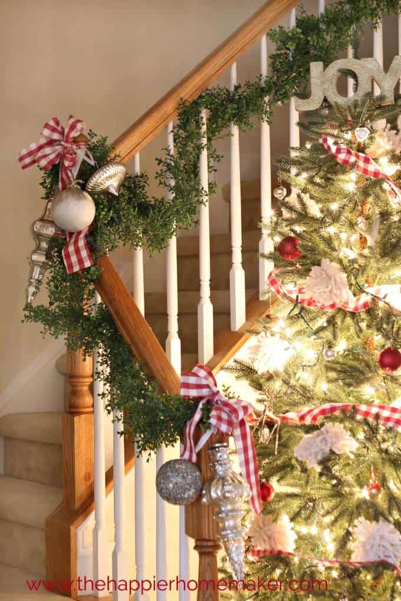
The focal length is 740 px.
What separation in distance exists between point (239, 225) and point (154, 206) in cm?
39

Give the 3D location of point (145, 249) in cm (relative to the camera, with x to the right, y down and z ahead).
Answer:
(-23, -22, 319)

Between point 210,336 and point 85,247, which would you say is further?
point 210,336

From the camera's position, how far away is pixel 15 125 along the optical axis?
3.18 m

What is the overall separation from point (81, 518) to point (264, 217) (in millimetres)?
1103

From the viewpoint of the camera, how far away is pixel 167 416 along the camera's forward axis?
64.1 inches

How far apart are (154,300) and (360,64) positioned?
1.39 metres

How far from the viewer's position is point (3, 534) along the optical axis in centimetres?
261

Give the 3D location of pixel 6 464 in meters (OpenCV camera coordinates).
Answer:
(-0.76, 0.64, 2.91)

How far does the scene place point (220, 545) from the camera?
162 centimetres

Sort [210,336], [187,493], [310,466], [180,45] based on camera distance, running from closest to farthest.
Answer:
[187,493]
[310,466]
[210,336]
[180,45]

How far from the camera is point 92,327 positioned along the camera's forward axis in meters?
1.97

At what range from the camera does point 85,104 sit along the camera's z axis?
3396 mm

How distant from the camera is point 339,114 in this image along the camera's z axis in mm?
1982

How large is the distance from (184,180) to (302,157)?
1.25ft

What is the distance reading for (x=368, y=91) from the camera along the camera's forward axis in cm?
200

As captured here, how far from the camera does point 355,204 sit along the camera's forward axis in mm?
1951

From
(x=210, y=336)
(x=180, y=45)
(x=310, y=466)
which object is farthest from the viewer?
(x=180, y=45)

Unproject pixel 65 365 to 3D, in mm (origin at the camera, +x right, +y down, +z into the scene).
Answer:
(-552, 266, 3035)

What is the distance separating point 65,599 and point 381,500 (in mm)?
1051

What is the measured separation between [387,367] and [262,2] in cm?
270

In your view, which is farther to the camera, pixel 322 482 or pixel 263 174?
pixel 263 174
